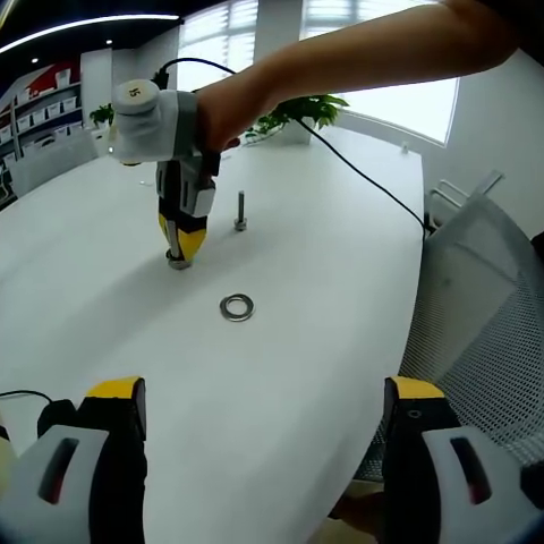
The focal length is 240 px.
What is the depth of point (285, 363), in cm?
20.4
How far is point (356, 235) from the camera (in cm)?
37.5
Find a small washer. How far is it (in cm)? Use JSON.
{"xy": [238, 297], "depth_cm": 25.7}
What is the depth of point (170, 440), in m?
0.144
